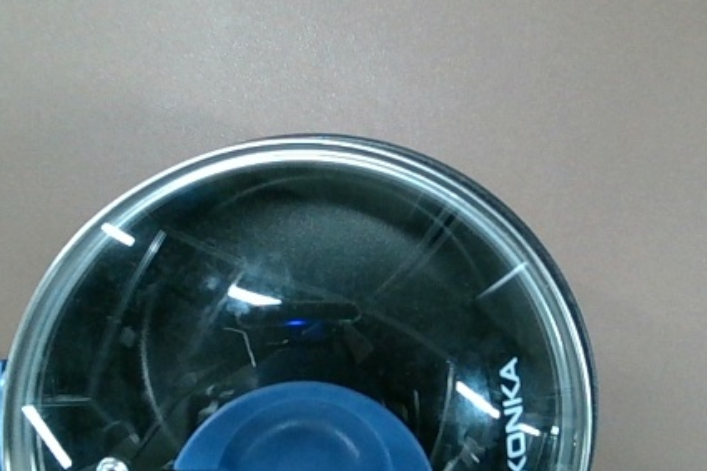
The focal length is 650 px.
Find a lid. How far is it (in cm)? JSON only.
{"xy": [343, 262], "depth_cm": 19.7}
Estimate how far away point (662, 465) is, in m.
0.286
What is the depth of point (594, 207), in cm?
27.2
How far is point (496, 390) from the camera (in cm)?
18.9
